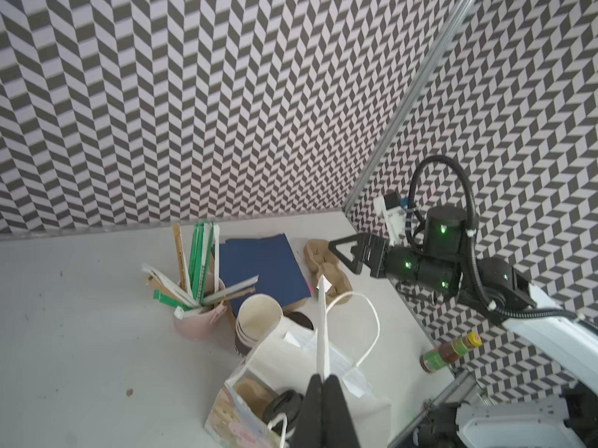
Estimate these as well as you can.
### Is the sauce bottle at pixel (449, 350) in excess of 1 m from the lens?
no

### Between pixel (569, 161) and pixel (30, 364), which is further from where the shot was taken?
pixel (569, 161)

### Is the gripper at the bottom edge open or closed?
Closed, or nearly so

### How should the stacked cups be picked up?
Grip them gently around the sides so they don't get crushed or tip over.

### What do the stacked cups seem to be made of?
They seem to be made of paper.

### Next: pixel (133, 238) or pixel (303, 159), which is closer to the camera?
pixel (133, 238)

